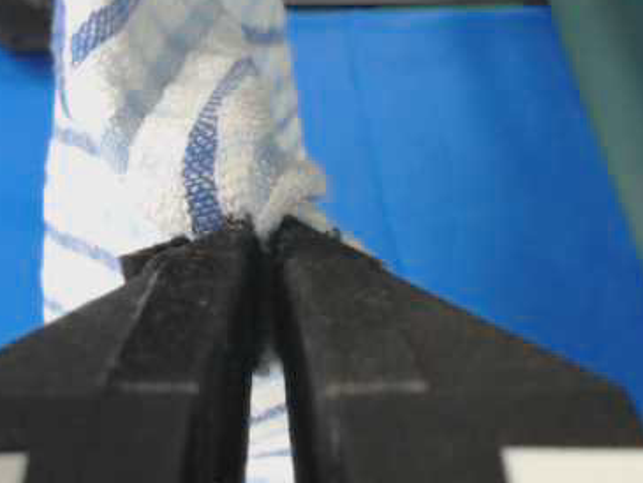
Question: Tell me the distance from the viewpoint to pixel (411, 133). Measure in mm. A rough figure will do.
Answer: 706

Question: Need depth of pixel (629, 222) from the camera. Measure in mm. A rough figure will do.
Answer: 671

Question: depth from camera for pixel (418, 159)
Measure in mm. A rough figure will do.
Answer: 697

Question: I want to know how far pixel (420, 74) is from the camera. Measure in mm. A rough figure will do.
Answer: 727

